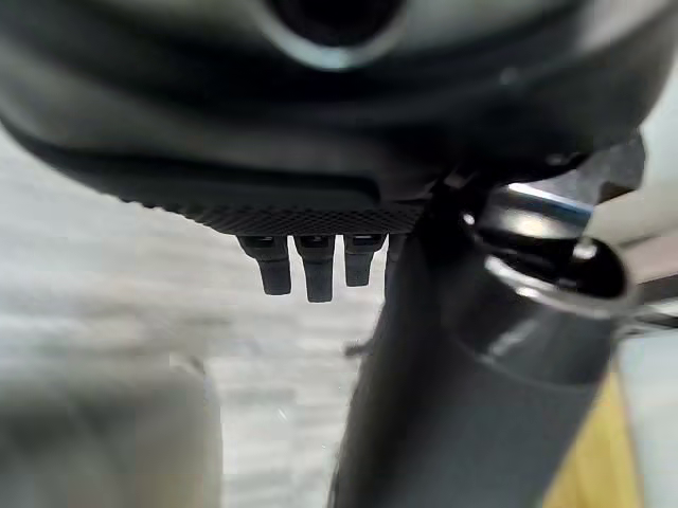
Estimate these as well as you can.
Is the camera more than 100 mm away from the point at [90, 111]? Answer: No
Say which is nearer to the lens: the point at [632, 39] or the point at [392, 279]. Answer: The point at [632, 39]
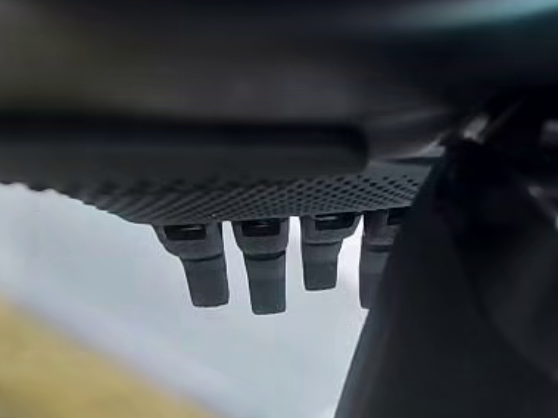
Is the camera more than 100 mm away from the point at [427, 209]? Answer: No
Say which is nearer to the lens: the point at [253, 203] or the point at [55, 174]. Answer: The point at [55, 174]
